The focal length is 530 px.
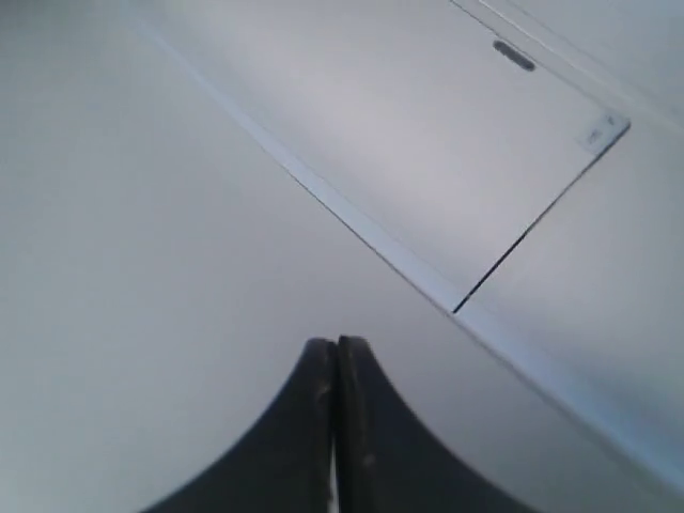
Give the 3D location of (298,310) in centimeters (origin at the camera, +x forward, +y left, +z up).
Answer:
(94.7, 7.5, -13.5)

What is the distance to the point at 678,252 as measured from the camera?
1094 mm

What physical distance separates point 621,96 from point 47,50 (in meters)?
1.405

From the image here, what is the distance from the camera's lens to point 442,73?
1.373 m

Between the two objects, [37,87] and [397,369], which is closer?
[397,369]

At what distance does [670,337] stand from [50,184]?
122.5 cm

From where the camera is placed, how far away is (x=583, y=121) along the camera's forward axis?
131.0cm

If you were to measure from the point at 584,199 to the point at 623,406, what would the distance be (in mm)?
445

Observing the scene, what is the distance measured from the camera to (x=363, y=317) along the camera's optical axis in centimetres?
100.8

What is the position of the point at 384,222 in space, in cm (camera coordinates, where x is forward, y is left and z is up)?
(114.3, -9.5, 2.8)

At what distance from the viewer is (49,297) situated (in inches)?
35.98

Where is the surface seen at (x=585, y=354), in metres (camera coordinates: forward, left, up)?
(0.986, -0.454, -0.220)

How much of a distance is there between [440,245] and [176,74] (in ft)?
2.416

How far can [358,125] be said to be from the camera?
1.277 m

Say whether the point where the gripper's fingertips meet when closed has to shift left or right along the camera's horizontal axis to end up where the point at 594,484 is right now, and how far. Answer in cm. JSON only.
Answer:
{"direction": "right", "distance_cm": 43.0}

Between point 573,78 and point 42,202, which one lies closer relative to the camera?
point 42,202

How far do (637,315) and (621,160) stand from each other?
0.389 meters

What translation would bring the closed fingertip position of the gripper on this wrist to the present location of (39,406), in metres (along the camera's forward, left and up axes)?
(0.696, 0.462, -0.231)

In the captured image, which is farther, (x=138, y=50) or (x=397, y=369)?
(x=138, y=50)

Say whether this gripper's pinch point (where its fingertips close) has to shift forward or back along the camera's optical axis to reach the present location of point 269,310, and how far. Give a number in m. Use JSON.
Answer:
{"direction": "forward", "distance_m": 0.822}

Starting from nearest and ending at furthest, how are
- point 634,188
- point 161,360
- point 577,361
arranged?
1. point 161,360
2. point 577,361
3. point 634,188

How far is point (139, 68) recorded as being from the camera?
4.109 feet

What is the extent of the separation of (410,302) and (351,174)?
340mm

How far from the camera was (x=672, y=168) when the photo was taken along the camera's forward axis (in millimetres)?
1198

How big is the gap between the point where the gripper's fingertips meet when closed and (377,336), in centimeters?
89.1

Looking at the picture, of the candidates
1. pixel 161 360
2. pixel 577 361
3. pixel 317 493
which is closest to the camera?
pixel 317 493

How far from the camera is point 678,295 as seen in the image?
3.421ft
